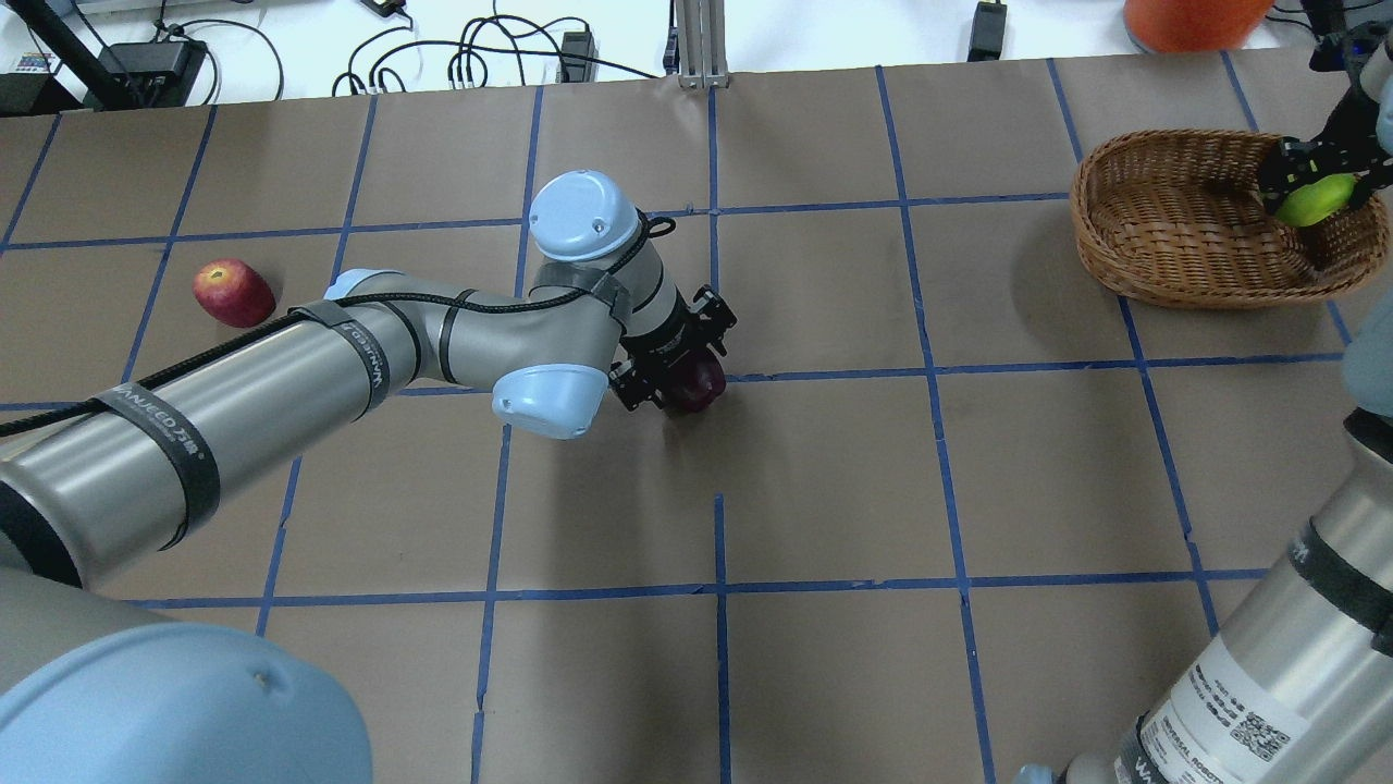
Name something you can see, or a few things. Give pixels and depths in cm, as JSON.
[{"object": "orange round object", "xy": [1166, 26], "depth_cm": 110.1}, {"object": "aluminium frame post", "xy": [700, 24], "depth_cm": 97.2}, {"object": "black power adapter", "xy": [164, 74], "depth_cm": 122.6}]
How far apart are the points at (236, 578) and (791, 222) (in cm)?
75.9
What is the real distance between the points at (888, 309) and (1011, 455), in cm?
21.8
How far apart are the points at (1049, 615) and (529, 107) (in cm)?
91.9
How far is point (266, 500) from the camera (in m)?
0.857
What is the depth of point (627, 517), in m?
0.827
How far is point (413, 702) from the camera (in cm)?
75.6
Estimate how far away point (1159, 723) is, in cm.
45.4
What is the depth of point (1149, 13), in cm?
111.2
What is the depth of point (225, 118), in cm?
109.8
